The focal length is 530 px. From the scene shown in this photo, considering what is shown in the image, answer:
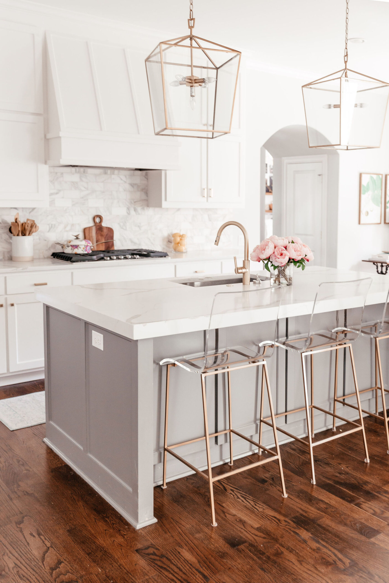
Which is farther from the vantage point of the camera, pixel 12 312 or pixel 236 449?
pixel 12 312

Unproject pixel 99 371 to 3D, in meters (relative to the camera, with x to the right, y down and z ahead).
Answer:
(-0.47, 0.40, 2.61)

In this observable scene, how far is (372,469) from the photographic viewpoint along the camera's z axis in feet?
9.66

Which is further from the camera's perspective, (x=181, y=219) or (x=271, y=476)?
(x=181, y=219)

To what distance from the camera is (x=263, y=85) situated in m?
6.18

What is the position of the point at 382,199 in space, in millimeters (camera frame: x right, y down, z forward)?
(2785, -1357, 7801)

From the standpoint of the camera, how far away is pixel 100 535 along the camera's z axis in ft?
7.61

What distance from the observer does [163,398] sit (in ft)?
8.84

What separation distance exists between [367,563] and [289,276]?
1.68 metres

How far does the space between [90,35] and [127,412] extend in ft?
12.2

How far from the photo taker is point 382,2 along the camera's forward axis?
13.8ft

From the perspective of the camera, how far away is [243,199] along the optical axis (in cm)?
586

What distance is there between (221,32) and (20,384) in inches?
146

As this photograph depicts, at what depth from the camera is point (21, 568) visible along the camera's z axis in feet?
6.92

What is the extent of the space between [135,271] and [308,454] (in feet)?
7.82

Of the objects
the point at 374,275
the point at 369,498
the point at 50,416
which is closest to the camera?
the point at 369,498

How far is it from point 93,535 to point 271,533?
78 centimetres

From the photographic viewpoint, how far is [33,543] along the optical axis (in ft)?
7.45

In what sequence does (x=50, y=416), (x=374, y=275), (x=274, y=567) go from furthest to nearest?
(x=374, y=275), (x=50, y=416), (x=274, y=567)

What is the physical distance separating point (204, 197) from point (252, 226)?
3.61ft

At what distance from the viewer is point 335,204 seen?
729 centimetres

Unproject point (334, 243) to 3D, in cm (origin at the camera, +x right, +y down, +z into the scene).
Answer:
(195, -67, 734)

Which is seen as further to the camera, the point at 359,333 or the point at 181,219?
the point at 181,219
